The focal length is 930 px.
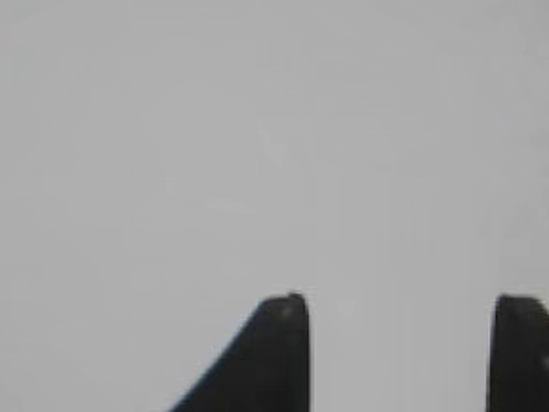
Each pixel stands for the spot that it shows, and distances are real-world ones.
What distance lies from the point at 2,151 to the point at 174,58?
9.9 centimetres

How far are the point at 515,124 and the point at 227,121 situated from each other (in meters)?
0.147

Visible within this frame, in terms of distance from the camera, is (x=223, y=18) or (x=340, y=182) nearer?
(x=340, y=182)

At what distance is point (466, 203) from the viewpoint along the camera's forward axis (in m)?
0.440

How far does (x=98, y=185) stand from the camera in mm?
455

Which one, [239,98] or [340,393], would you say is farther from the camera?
[239,98]

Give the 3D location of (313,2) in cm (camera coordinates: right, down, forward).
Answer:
(2.2, -11.6, 53.1)

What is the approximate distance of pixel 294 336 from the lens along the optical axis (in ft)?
0.350

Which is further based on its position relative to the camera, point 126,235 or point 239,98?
point 239,98

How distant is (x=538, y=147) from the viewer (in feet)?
1.502

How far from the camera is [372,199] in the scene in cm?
44.3

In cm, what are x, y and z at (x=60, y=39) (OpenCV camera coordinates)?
(-11.6, -9.1, 51.9)

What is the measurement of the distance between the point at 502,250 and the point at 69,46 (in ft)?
0.838

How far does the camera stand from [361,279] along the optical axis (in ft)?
1.367

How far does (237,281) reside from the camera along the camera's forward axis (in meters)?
0.419

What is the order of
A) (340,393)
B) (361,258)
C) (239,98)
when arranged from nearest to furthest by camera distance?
1. (340,393)
2. (361,258)
3. (239,98)

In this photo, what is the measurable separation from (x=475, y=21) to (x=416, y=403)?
9.23 inches

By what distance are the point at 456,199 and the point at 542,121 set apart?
0.071 meters

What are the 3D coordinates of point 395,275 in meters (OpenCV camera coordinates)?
(0.054, 0.031, 0.417)

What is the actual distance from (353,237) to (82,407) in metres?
0.133

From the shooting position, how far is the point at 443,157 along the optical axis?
1.499ft

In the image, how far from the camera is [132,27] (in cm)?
52.2

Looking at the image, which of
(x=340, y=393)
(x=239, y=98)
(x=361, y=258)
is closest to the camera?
(x=340, y=393)
